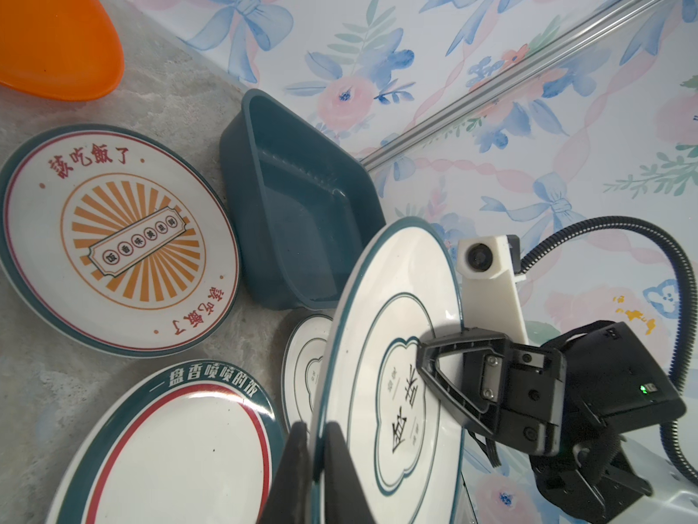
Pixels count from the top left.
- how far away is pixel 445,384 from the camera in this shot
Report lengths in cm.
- 19.3 centimeters
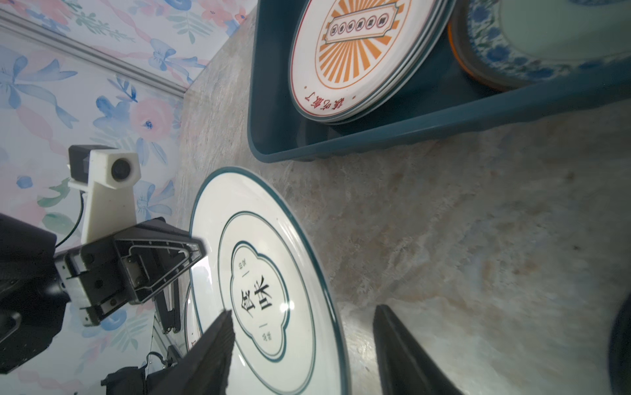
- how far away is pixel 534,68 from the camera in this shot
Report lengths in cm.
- 12.9 centimeters
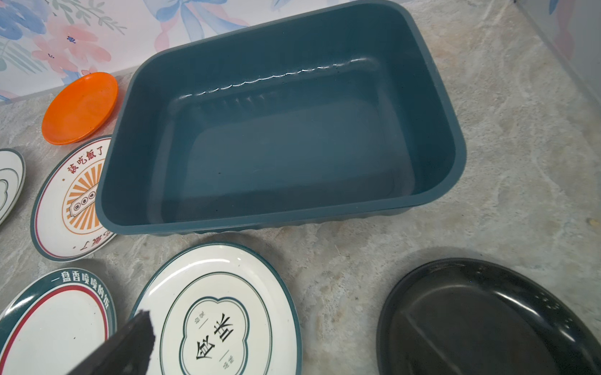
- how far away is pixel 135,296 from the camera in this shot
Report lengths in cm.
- 26.3 centimeters
